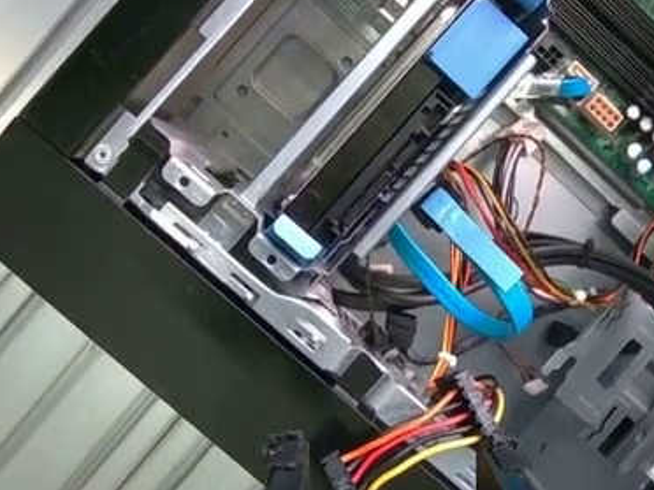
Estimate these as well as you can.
Given 4 inches, is the disk at (373,164) nearer the camera than that? Answer in JSON.
Answer:
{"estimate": false}
Check: pixel (605,23) nearer than 6 inches to camera? Answer in JSON.
Answer:
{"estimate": false}
Length of the straight line joining the disk at (373,164) and pixel (639,425), in inches? Answer in JSON.
Answer:
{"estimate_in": 10}
I'm trying to figure out if pixel (614,9) or pixel (435,153) is closer to the camera. Which? Answer in JSON.
Answer:
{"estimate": "pixel (435,153)"}
Seen from the camera, which is farther off, pixel (639,425) or pixel (419,55)? Answer in JSON.
Answer:
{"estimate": "pixel (639,425)"}
Estimate the distance from the camera to pixel (598,92). I need it in inches. Answer in JSON.
Answer:
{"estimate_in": 14}
Pixel (435,153) is how far from pixel (605,23), in inches? Answer in JSON.
Answer:
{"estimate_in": 7}
Can you tell how far pixel (319,41) is from the camera, in inches? Answer in JSON.
Answer:
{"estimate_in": 14}
